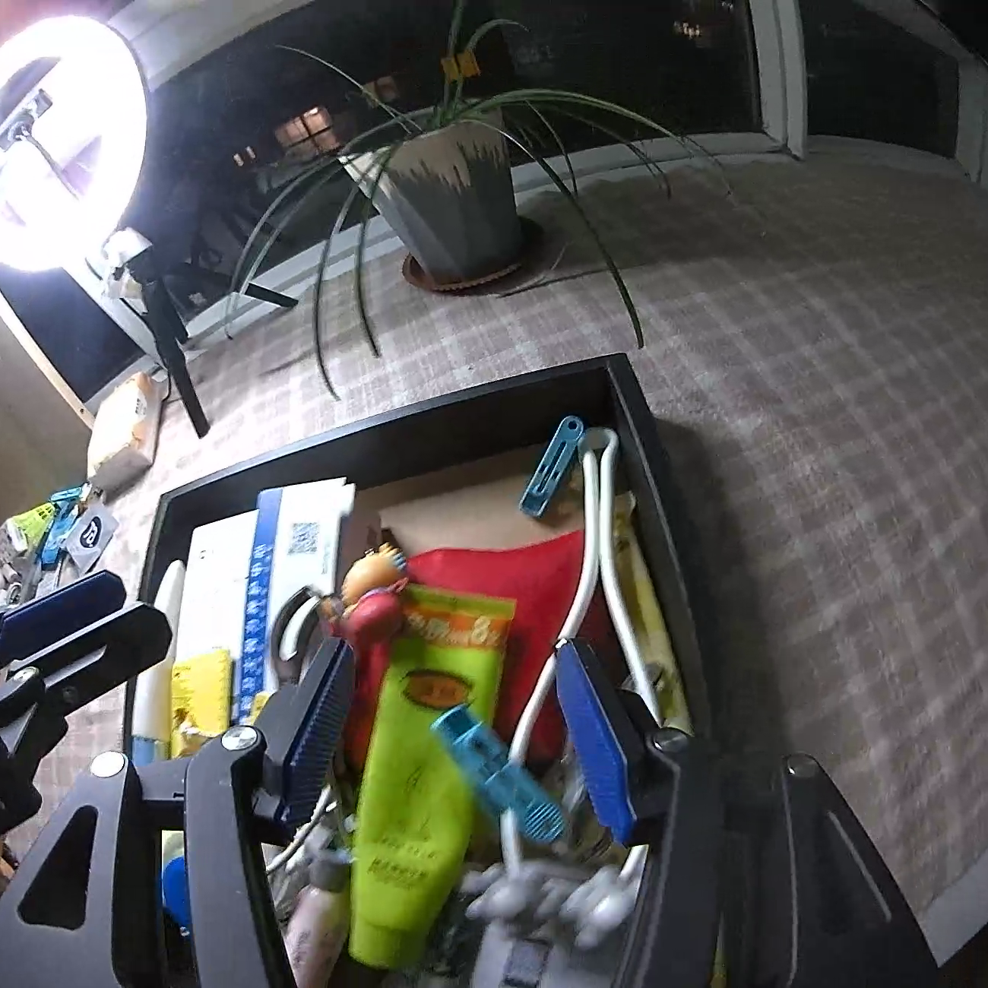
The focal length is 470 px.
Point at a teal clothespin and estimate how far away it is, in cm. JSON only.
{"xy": [555, 468], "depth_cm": 23.6}
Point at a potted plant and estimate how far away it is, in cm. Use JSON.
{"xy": [452, 206], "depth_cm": 29.5}
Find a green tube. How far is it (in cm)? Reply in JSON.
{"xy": [422, 761], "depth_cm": 15.2}
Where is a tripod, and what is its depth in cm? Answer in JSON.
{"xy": [169, 332], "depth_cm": 35.6}
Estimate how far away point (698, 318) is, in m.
0.273
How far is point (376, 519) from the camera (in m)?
0.261
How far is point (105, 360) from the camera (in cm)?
49.2
